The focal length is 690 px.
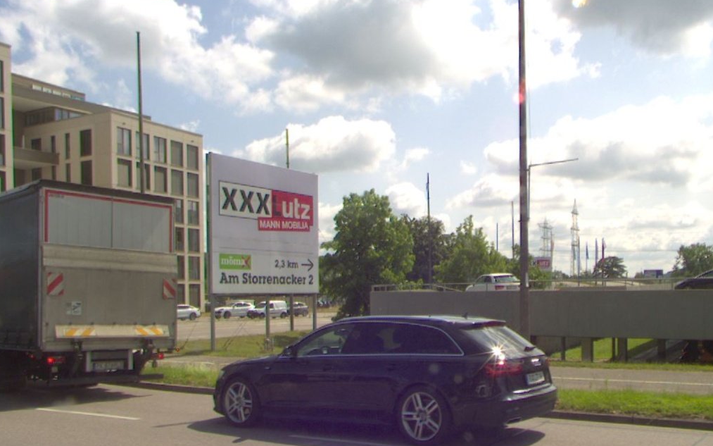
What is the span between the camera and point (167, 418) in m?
10.3

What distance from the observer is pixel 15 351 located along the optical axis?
14.4 metres

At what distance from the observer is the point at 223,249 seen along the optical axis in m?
22.3

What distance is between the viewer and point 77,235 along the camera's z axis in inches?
506

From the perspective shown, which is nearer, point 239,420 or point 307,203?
point 239,420

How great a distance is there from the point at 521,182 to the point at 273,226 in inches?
430

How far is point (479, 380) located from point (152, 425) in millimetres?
4829

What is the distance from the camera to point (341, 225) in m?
37.2

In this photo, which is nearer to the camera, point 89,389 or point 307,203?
point 89,389

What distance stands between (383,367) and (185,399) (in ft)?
19.0

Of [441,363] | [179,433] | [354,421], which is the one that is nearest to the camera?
[441,363]

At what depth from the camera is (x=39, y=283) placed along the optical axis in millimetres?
12236

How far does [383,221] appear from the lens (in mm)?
37263

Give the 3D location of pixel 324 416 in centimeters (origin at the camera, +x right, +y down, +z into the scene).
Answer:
(-39, 228, 840)

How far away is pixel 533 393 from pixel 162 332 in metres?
8.36

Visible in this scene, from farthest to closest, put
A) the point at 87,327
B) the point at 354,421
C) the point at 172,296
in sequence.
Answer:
the point at 172,296 > the point at 87,327 > the point at 354,421

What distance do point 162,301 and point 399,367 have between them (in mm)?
7270

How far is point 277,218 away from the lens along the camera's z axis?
79.9ft

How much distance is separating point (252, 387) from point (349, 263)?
2733 cm

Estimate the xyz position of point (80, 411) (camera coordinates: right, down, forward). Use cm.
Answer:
(-441, 291, 1123)

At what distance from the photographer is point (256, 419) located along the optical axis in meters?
9.11

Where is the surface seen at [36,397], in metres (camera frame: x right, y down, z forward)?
(-6.09, 3.20, 13.44)

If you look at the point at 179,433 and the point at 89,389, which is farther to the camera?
the point at 89,389
